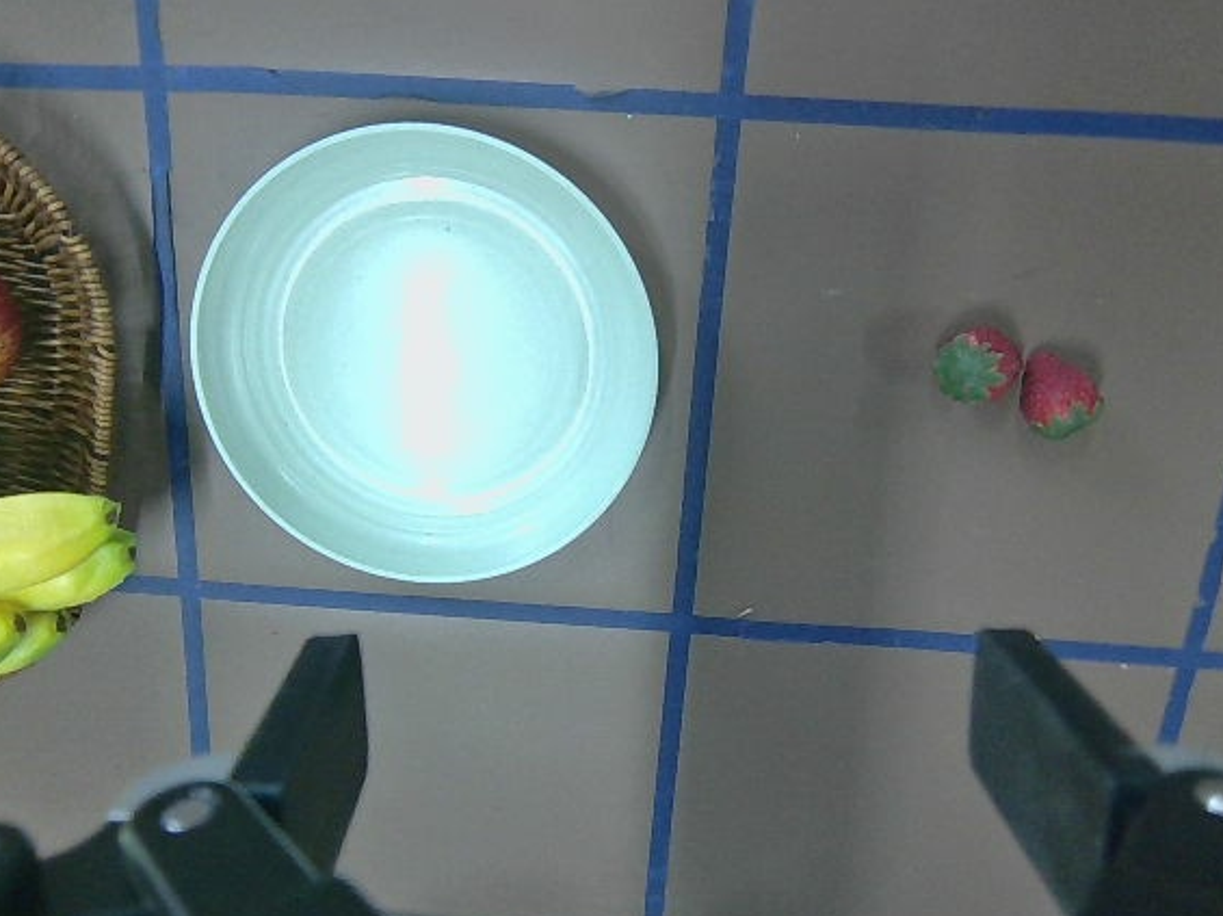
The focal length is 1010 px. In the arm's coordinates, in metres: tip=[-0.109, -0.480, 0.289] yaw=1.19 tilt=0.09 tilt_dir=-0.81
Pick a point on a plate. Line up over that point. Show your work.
Plate: at (425, 343)
Where the gripper would land: (658, 308)
Gap right in the picture ≈ -0.100 m
Gap up in the picture ≈ -0.013 m
Picture right, in the arm's axes = (cos(yaw), sin(yaw)) = (cos(1.19), sin(1.19)) = (0.372, 0.928)
Picture up, in the arm's axes = (-sin(yaw), cos(yaw)) = (-0.928, 0.372)
Move = gap right × picture right + gap up × picture up = -0.100 × (0.372, 0.928) + (-0.013) × (-0.928, 0.372) = (-0.025, -0.098) m
Target = tip + move = (-0.109, -0.480) + (-0.025, -0.098) = (-0.134, -0.578) m
Distance to move = √((-0.025)² + (-0.098)²) = 0.101 m
Already lined up (within 0.02 m)? 0.101 ≥ 0.02, so no
